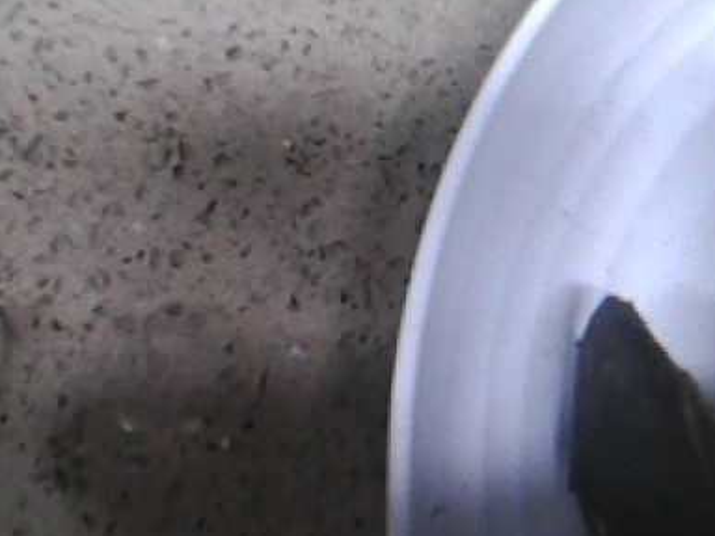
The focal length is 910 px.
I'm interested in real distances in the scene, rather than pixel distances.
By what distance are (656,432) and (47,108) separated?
0.338 feet

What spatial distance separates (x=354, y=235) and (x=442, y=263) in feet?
0.11

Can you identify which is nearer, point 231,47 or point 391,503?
point 391,503

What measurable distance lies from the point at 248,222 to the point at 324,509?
4.5 centimetres

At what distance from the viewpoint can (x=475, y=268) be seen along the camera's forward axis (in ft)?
0.40

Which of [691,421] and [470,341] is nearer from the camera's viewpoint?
[691,421]

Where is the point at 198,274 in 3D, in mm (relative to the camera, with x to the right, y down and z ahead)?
(-25, 1, 142)

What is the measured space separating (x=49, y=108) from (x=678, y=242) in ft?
0.33

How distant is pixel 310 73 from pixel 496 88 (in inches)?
1.65

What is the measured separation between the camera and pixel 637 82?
138mm

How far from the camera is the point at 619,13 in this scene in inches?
5.08

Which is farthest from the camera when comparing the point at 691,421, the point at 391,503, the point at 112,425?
the point at 112,425

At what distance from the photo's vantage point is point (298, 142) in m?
0.15

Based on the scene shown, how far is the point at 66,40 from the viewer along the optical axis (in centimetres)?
14.6

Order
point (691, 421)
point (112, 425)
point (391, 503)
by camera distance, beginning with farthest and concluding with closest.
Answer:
point (112, 425) > point (391, 503) > point (691, 421)

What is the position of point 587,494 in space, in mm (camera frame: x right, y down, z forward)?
(26, 25, 108)

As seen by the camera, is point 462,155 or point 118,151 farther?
point 118,151

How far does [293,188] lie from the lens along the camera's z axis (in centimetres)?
14.5

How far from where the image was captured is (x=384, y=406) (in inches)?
5.57

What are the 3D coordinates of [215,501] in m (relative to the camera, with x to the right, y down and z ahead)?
(-0.021, 0.035, 0.137)

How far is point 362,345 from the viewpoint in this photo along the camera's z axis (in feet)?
0.47

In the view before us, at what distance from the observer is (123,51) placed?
0.481ft
